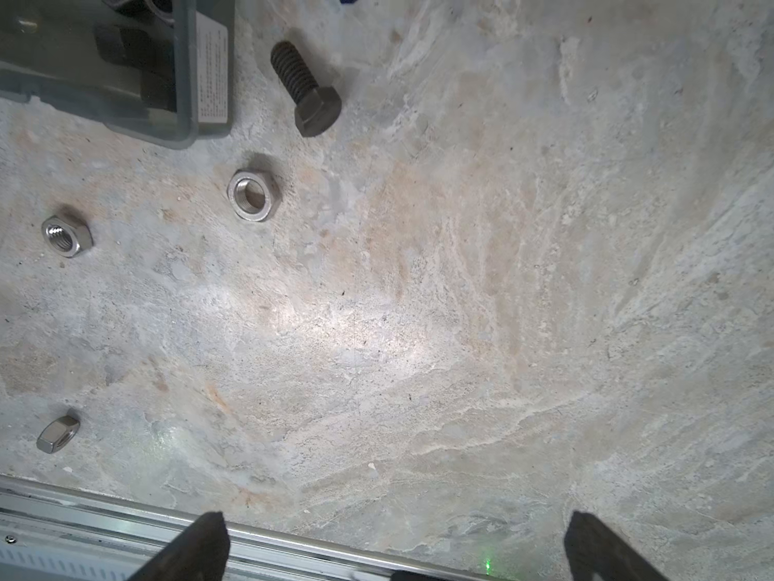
In image terms, the vertical direction the silver nut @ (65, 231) must move to reach the black screw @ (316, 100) is up.
Moving the black screw over to the silver nut requires a horizontal shift in the frame to the left.
